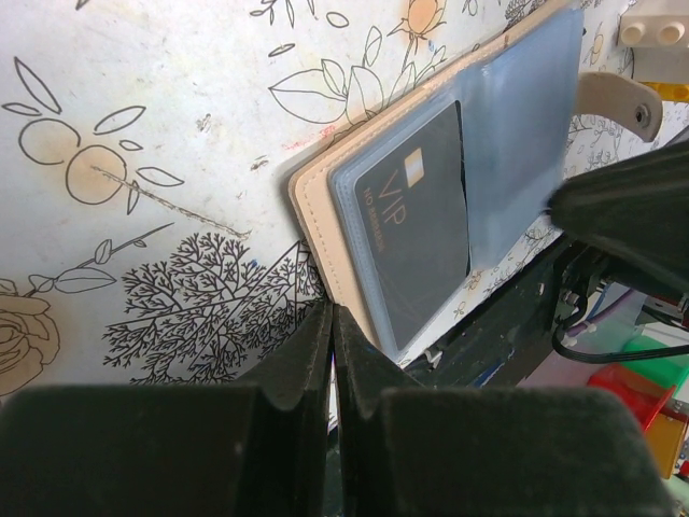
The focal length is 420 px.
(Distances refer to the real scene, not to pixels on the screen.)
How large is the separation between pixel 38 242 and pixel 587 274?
355 mm

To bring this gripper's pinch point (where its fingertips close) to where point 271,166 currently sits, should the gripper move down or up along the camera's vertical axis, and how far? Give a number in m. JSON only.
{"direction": "up", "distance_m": 0.044}

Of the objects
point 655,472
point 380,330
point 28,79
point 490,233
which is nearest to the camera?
point 655,472

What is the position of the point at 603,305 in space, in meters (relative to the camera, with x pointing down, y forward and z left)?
(0.044, 0.424, -0.271)

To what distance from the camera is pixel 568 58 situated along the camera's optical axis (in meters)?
0.172

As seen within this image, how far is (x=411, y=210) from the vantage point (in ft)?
0.477

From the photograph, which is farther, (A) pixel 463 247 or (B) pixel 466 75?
(A) pixel 463 247

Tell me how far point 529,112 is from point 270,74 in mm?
115

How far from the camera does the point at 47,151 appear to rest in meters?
0.080

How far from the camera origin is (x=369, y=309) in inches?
6.02

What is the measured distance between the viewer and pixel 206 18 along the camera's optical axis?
0.089m

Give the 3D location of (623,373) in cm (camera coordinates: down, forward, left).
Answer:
(16.1, 60.6, -41.8)

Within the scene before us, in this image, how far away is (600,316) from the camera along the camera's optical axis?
0.426m

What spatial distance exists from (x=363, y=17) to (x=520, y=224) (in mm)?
130

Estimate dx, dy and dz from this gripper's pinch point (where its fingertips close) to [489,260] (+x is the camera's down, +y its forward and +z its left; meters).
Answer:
(-0.019, 0.051, -0.074)

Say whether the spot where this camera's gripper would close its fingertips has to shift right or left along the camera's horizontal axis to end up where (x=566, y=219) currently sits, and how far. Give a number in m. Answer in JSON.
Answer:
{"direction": "right", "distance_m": 0.074}

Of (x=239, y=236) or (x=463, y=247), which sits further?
(x=463, y=247)

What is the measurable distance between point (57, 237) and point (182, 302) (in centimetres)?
3.5

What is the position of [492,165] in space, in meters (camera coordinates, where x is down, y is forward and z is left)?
(-0.038, 0.167, -0.062)

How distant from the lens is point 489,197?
176mm

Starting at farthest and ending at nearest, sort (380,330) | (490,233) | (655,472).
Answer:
(490,233) → (380,330) → (655,472)

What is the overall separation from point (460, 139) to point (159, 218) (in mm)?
104

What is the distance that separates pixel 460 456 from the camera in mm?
32

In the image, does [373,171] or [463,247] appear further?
[463,247]

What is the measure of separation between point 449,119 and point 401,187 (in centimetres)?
3.0

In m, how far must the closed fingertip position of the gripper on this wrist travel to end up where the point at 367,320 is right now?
0.017

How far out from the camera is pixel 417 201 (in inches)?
5.74
